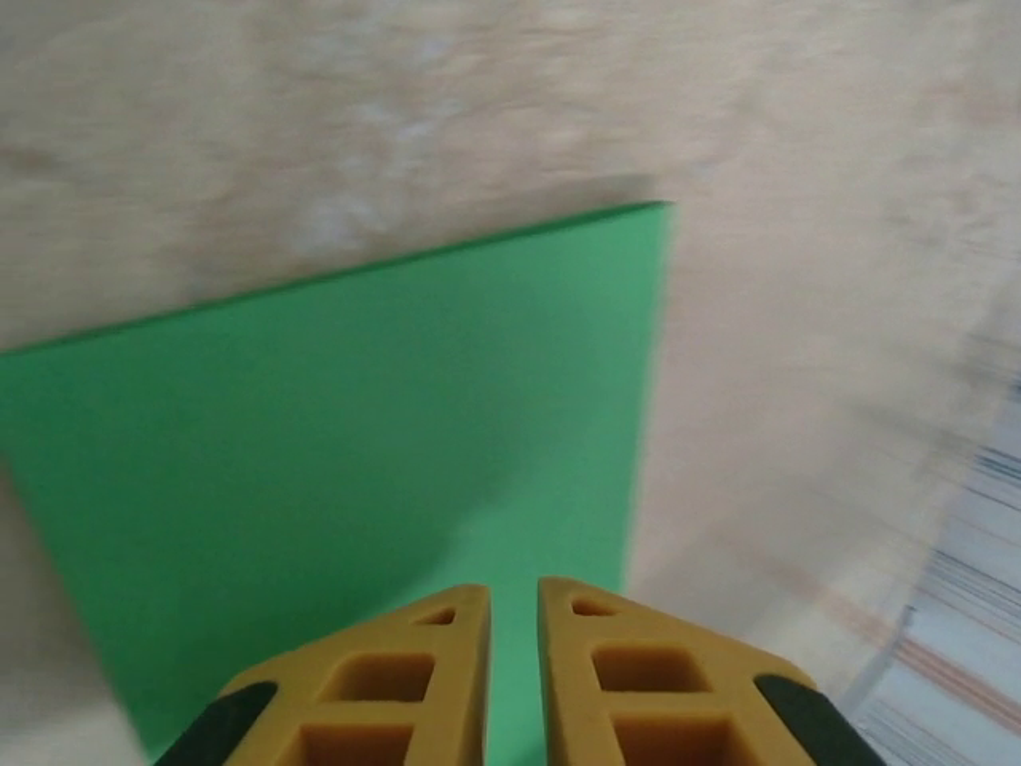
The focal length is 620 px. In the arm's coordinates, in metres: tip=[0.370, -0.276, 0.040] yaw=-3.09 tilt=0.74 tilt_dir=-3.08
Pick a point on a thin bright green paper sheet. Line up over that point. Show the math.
Thin bright green paper sheet: at (252, 471)
Spot straight below the gripper: (438, 546)
Offset right in the picture ≈ -0.028 m
Offset up in the picture ≈ 0.028 m
Picture right, in the arm's axes = (cos(yaw), sin(yaw)) = (cos(-3.09), sin(-3.09)) = (-0.999, -0.052)
Picture up, in the arm's axes = (-sin(yaw), cos(yaw)) = (0.052, -0.999)
Move = offset right × picture right + offset up × picture up = -0.028 × (-0.999, -0.052) + 0.028 × (0.052, -0.999) = (0.029, -0.027) m
Goal = tip + move = (0.370, -0.276) + (0.029, -0.027) = (0.399, -0.303) m
Length of the move = √(0.029² + (-0.027)²) = 0.040 m
Lined up to begin with (within 0.02 m)? 0.040 ≥ 0.02, so no
